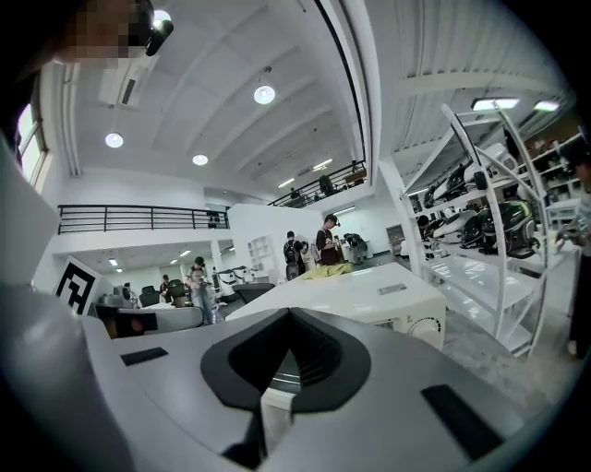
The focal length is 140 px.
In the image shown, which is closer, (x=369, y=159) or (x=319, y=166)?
(x=369, y=159)

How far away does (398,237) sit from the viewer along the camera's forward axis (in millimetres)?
4253

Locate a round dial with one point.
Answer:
(426, 325)

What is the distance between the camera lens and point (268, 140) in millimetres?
4612

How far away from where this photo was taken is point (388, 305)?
0.165m

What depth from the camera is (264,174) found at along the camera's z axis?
6.178 metres

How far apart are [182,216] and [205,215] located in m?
0.870

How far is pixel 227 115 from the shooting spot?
3188mm

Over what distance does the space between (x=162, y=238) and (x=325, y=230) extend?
16.254 feet

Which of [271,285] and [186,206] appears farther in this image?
[186,206]

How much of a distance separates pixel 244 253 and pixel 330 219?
3.514m

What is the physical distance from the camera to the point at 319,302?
26.9 centimetres

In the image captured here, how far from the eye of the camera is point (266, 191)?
644.6cm

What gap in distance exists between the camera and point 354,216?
16.357 ft

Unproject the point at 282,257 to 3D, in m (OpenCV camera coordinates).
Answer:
(-0.289, 0.579, 4.199)

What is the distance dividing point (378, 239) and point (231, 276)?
5378mm

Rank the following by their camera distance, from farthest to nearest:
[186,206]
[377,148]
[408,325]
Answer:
[186,206]
[377,148]
[408,325]

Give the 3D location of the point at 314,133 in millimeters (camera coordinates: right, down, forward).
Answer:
(883, -4085, 4560)
